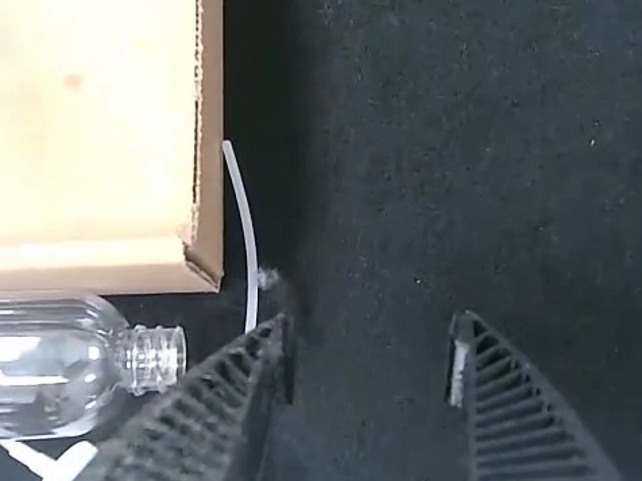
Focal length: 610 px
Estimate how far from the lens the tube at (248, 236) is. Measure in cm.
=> ~19.3 centimetres.
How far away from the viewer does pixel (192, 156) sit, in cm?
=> ~15.3 centimetres.
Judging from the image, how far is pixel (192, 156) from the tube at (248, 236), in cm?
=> ~4.5 centimetres.
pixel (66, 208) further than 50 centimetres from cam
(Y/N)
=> N.
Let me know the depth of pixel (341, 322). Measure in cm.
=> ~18.9 centimetres.
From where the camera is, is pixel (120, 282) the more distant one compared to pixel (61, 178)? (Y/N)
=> N.
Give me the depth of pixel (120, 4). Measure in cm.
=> ~21.4 centimetres.
